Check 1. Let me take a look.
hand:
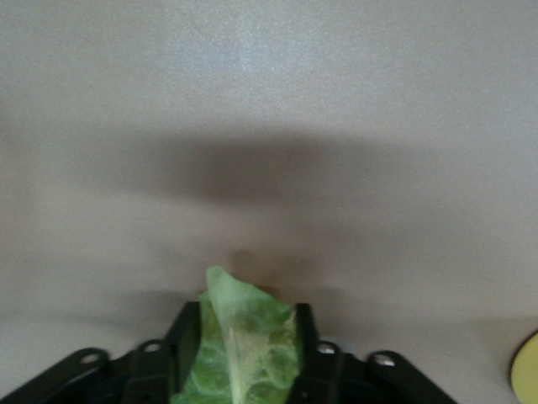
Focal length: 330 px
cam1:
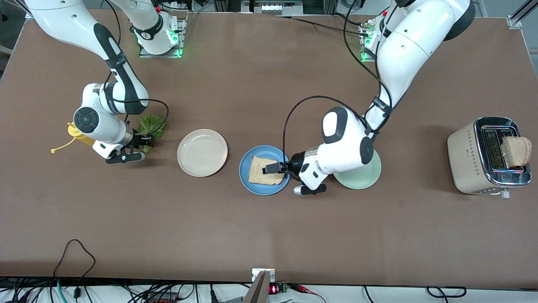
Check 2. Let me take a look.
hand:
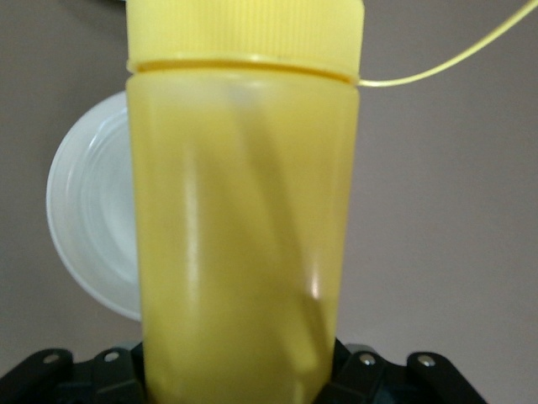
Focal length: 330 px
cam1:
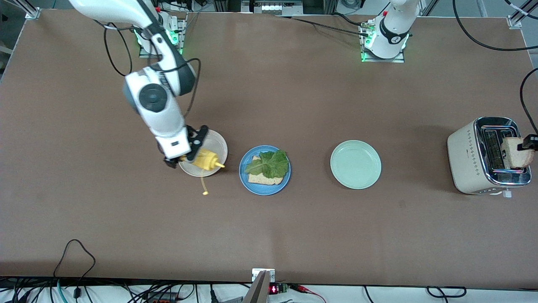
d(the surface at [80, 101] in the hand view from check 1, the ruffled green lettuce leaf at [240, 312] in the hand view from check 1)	12 centimetres
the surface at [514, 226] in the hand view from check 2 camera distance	32 centimetres
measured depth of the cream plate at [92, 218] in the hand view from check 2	28 centimetres
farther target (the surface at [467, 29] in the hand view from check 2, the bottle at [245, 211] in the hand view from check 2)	the surface at [467, 29] in the hand view from check 2
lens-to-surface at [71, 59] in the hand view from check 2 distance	26 centimetres
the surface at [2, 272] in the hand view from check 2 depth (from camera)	29 centimetres
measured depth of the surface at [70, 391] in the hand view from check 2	9 centimetres
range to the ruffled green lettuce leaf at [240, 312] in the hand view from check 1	15 centimetres
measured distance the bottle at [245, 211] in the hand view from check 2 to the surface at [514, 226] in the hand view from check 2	35 centimetres
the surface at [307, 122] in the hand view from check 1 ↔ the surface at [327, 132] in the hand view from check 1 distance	1 centimetre
